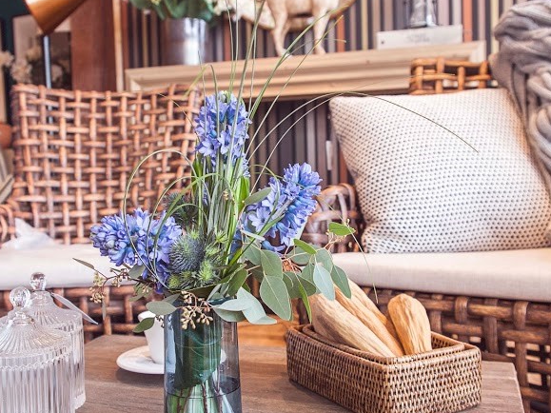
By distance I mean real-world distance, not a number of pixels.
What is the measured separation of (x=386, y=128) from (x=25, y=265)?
90 centimetres

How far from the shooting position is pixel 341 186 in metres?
1.61

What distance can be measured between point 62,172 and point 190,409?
134cm

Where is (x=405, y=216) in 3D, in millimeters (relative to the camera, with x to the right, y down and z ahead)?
(302, 23, 1440)

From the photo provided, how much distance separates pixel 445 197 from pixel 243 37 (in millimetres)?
1732

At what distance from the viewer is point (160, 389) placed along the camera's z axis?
83 cm

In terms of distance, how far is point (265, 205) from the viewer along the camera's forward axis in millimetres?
623

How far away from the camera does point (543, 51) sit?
1.57 meters

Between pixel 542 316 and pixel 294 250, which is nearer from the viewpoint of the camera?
pixel 294 250

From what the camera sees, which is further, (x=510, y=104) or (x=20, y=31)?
(x=20, y=31)

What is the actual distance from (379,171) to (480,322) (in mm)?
471

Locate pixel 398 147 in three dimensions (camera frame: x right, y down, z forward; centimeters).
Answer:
(30, -14, 151)

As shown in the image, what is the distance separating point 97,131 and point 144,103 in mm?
169

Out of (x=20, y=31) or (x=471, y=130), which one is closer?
(x=471, y=130)

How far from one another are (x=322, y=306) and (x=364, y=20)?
2100 millimetres

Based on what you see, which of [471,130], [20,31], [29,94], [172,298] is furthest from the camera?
[20,31]

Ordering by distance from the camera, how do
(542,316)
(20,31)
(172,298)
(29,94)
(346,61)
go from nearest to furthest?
(172,298)
(542,316)
(29,94)
(346,61)
(20,31)

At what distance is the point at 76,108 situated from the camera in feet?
6.15

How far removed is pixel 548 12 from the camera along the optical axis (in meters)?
1.58

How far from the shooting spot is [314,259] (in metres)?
0.65

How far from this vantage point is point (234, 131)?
0.61 meters

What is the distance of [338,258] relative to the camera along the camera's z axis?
51.8 inches

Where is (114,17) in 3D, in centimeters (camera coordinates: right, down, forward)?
(-77, -91, 297)
